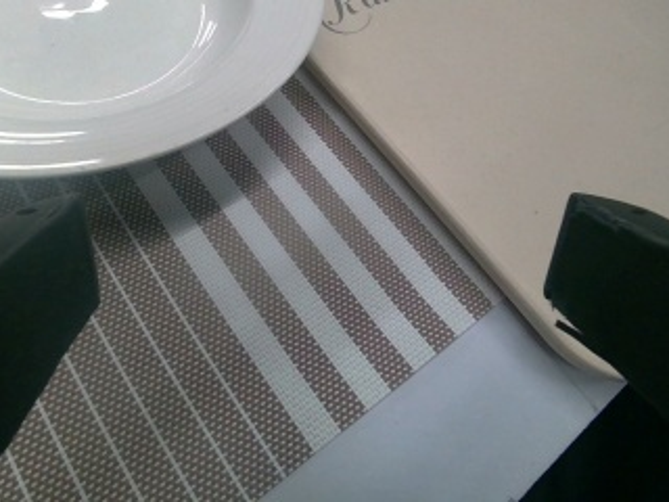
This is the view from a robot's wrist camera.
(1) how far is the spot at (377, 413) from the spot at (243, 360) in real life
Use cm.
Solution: 4.9
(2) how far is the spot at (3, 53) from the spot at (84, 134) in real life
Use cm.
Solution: 8.1
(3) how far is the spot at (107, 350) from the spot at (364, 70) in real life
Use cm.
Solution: 17.0
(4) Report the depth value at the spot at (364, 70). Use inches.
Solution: 8.8
